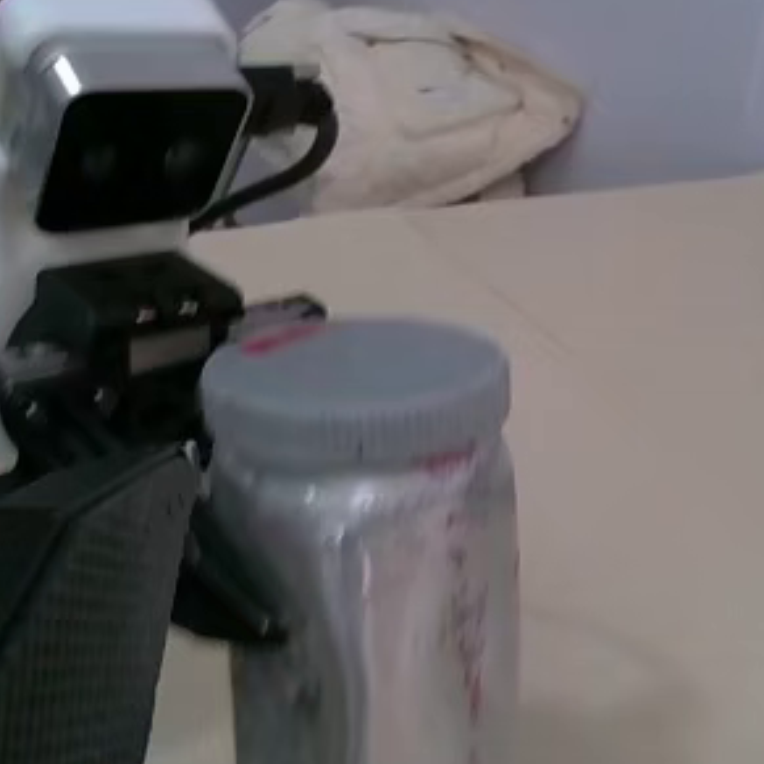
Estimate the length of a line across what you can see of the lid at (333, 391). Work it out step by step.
Actual size ≈ 5.1 cm
Endpoints: (203, 391), (508, 391)
Size in the image = 508 - 203 = 305 px
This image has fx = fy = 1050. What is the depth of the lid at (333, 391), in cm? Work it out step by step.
Distance from the camera = focal length * actual size / size in the image = 1050 * 5.1 / 305 = 17.6 cm
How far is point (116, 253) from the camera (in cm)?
24.1
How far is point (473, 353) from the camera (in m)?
0.188
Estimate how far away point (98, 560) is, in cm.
7.8
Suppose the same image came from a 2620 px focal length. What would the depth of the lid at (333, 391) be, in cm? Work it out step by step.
Distance from the camera = focal length * actual size / size in the image = 2620 * 5.1 / 305 = 43.8 cm
